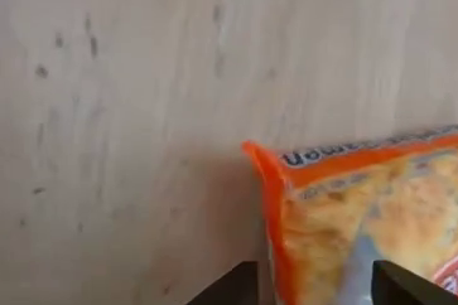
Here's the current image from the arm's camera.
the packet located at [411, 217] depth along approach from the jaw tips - 19 mm.
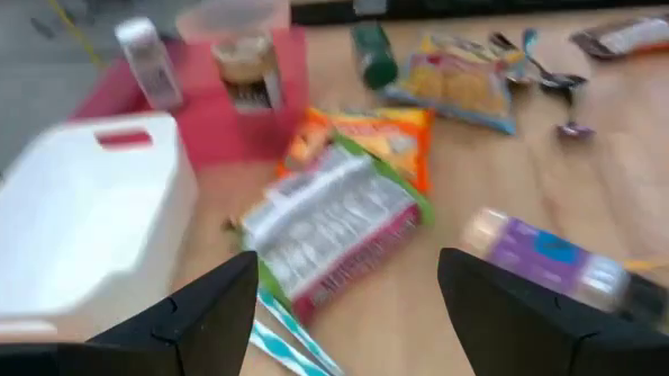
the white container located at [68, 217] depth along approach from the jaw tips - 230 mm.
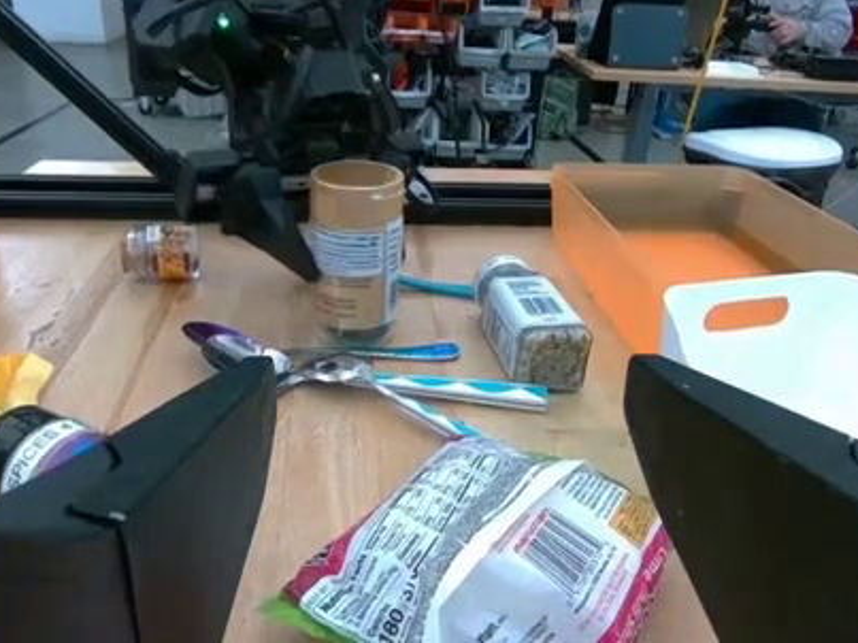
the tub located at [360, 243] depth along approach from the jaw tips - 297 mm.
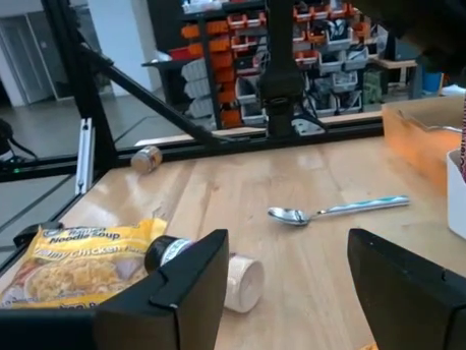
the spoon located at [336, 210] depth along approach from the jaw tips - 276 mm.
